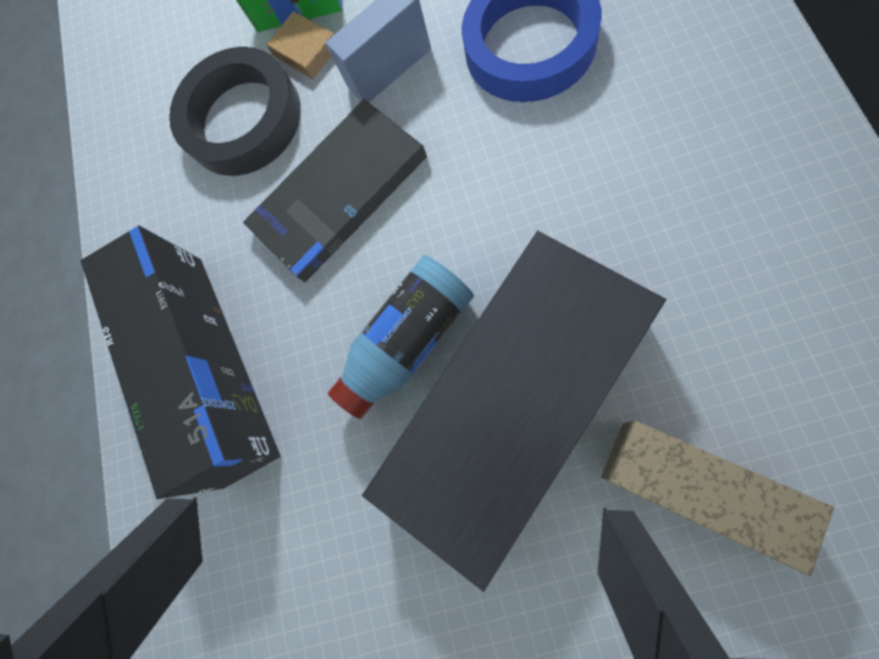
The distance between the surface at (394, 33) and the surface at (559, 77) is 13 cm.
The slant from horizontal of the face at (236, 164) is 89°.
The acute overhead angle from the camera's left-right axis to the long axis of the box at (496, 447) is 56°.
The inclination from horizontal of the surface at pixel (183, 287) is 90°.
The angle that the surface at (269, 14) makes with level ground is 90°.
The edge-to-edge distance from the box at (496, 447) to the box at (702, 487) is 2 cm.
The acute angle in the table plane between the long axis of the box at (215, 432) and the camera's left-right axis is 62°.
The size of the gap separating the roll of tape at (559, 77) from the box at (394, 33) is 3 cm.
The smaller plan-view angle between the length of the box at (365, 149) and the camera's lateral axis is 46°.
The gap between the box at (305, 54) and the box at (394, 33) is 3 cm.
